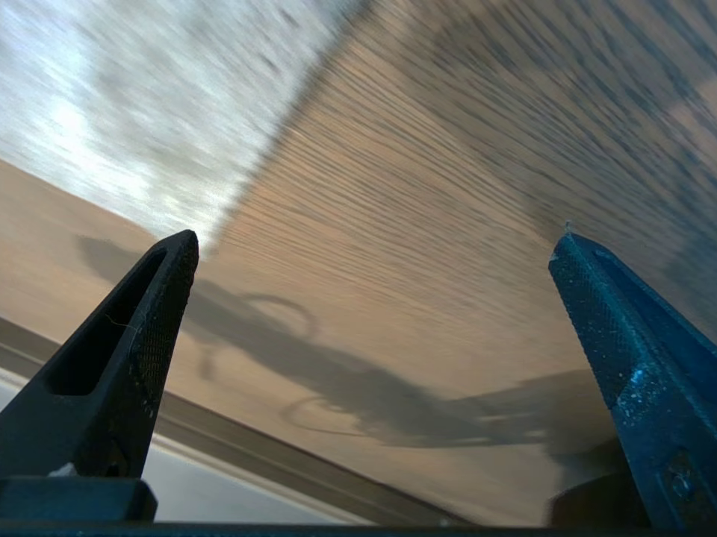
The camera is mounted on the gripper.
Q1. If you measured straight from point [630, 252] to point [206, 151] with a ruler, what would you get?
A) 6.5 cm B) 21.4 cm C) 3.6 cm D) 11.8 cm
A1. B

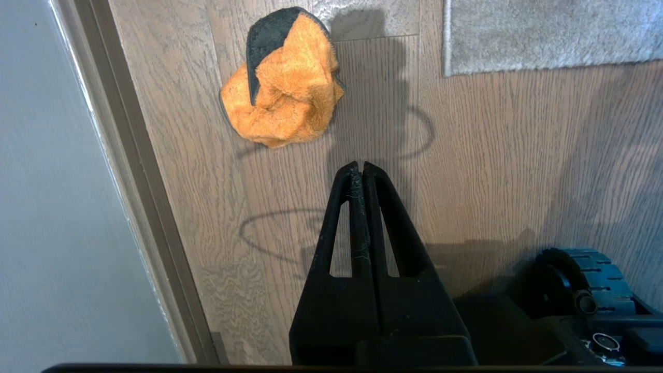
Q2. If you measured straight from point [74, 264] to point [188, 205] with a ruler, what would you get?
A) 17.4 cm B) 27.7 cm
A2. A

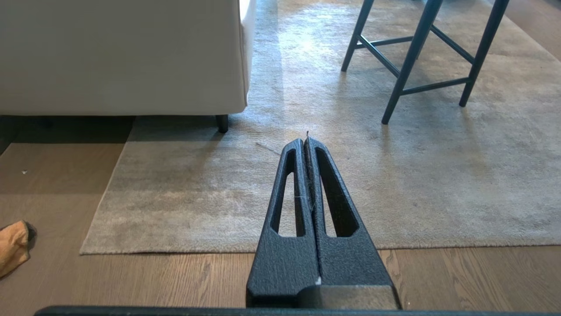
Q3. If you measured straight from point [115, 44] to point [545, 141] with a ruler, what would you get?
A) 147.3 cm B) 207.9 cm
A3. A

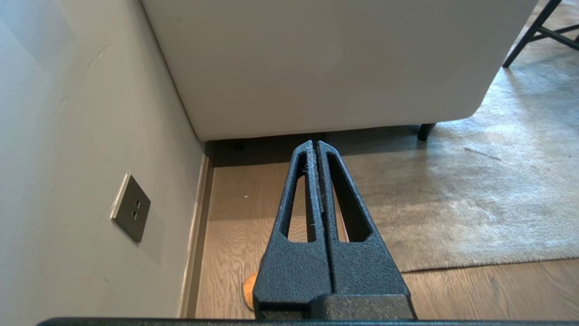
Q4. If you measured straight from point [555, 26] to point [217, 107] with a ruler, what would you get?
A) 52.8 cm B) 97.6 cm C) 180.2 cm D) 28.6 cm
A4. C

